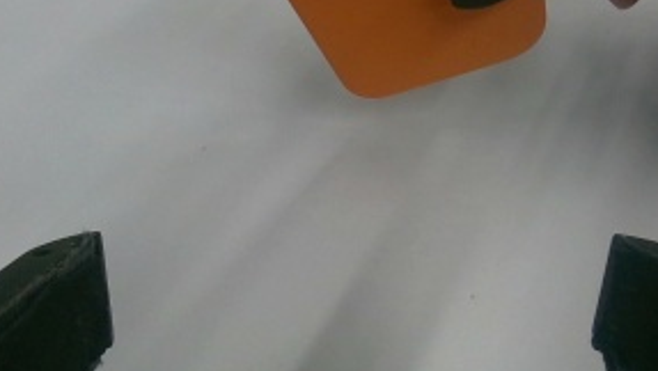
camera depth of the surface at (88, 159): 207 mm
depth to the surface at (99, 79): 231 mm
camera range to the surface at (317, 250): 197 mm
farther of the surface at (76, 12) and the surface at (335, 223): the surface at (76, 12)
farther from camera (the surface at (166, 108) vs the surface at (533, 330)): the surface at (166, 108)
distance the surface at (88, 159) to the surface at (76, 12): 92 mm
